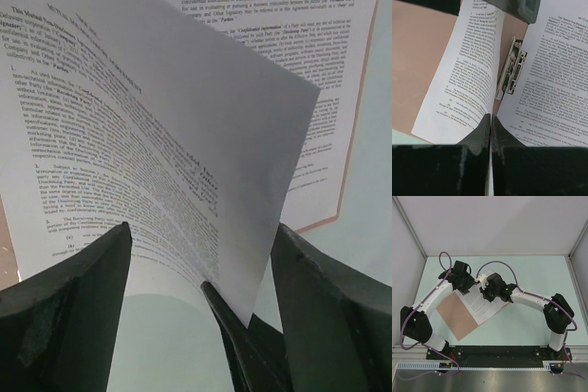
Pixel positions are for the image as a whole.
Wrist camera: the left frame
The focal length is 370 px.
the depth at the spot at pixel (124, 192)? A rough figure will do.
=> Depth: 279 mm.
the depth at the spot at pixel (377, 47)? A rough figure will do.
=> Depth: 333 mm.
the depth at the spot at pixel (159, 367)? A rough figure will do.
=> Depth: 422 mm.
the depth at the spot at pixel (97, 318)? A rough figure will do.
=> Depth: 101 mm.
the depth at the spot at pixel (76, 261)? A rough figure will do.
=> Depth: 103 mm.
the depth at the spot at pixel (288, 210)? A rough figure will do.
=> Depth: 386 mm.
